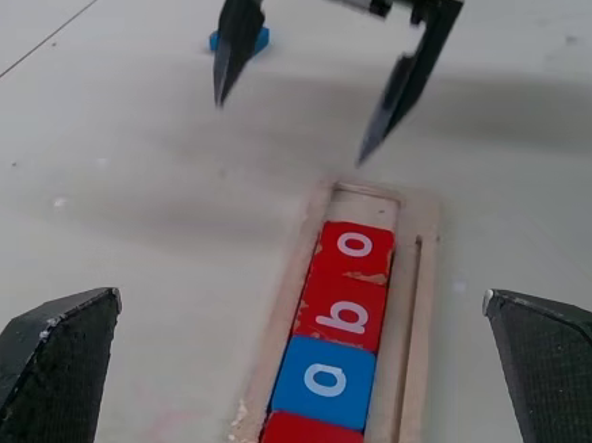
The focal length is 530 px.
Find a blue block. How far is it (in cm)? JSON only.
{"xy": [325, 378], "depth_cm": 17.7}
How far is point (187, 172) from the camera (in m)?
0.26
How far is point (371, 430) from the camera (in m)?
0.17
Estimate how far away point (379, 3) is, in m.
0.24
